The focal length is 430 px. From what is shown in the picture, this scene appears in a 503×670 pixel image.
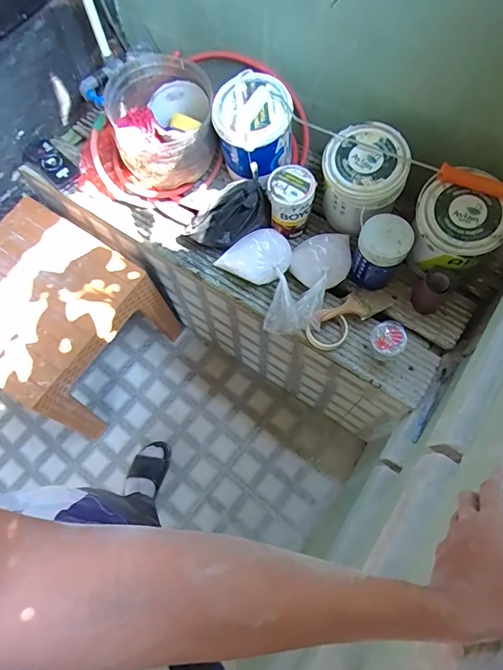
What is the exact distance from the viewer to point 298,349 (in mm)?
1089

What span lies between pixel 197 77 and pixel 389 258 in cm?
64.9

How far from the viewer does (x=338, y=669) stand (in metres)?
0.580

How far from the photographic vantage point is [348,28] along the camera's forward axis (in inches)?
33.63

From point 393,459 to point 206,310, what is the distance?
66.4 cm

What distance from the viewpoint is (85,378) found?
154.4 cm

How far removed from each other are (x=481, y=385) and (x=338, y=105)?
0.725 metres

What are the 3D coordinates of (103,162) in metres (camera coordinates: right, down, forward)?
(-0.402, -0.467, 1.176)

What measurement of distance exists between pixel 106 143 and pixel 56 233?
0.282m

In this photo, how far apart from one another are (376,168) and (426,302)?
322 mm

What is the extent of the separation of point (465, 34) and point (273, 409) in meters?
1.131

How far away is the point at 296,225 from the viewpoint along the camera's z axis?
41.60 inches

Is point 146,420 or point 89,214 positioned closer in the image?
point 89,214

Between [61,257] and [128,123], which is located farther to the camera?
[61,257]

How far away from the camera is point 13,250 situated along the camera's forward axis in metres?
1.220

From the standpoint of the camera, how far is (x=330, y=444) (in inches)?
57.77

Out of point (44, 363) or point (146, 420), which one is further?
point (146, 420)

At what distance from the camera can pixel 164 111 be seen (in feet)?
3.505

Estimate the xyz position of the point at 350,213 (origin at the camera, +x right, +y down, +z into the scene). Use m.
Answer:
(0.229, -0.279, 1.001)

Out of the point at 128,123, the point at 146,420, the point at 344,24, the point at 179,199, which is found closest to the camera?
the point at 344,24

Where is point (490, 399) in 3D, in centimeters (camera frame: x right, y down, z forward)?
(37.3, 10.0, 67.9)

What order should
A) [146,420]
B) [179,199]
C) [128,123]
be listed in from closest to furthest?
[128,123]
[179,199]
[146,420]

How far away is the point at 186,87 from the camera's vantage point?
1.052 metres
